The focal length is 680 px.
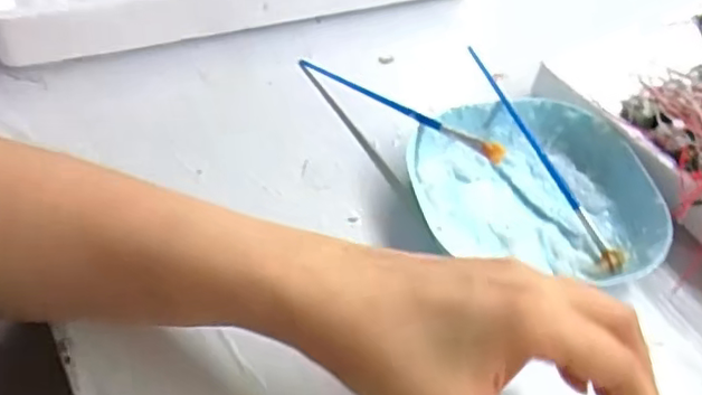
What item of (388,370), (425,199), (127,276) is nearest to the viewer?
(388,370)

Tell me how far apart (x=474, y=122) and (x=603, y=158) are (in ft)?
0.257

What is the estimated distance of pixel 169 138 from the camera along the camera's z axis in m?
0.413

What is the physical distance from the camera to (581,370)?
0.819ft

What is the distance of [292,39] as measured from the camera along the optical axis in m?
0.477

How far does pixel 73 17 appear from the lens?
41.0 cm

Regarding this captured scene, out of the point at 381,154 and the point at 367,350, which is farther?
the point at 381,154

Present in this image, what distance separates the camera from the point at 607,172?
1.331 ft

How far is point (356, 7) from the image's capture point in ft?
1.635

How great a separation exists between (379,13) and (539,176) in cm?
18.2

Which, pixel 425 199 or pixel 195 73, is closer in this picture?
pixel 425 199

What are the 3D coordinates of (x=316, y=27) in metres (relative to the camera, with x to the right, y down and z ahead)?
(-0.025, -0.122, 0.491)

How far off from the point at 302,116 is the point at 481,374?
0.232 meters

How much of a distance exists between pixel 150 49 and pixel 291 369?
0.245m

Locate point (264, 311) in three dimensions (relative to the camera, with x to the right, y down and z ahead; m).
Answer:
(-0.033, 0.043, 0.258)

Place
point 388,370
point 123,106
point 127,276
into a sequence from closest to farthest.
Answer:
point 388,370 < point 127,276 < point 123,106

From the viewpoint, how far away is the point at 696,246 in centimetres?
36.5

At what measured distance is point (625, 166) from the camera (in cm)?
40.0

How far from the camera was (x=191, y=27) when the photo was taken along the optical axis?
454 millimetres

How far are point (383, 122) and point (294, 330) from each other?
20.0 cm

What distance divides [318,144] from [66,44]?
17.0cm

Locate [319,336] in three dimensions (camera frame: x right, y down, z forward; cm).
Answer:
(-1.2, 5.0, 24.9)

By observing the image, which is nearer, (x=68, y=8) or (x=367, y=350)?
(x=367, y=350)
